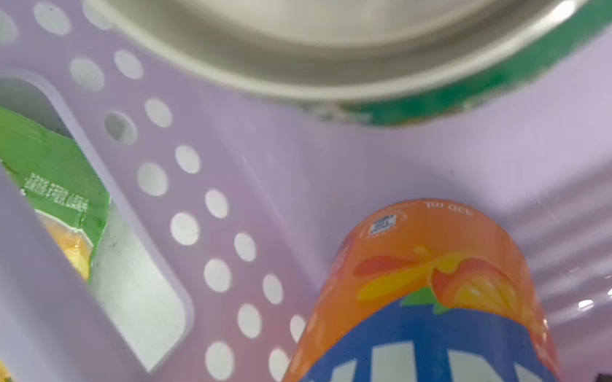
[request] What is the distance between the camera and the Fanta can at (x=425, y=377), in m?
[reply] 0.077 meters.
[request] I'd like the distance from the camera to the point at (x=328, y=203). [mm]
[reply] 163 millimeters.
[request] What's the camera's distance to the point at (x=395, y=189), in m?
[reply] 0.154 meters.
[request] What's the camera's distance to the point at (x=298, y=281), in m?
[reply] 0.169 meters.
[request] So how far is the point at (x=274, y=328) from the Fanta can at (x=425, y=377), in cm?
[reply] 7.9 centimeters.
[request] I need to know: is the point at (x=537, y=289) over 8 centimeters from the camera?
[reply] Yes.
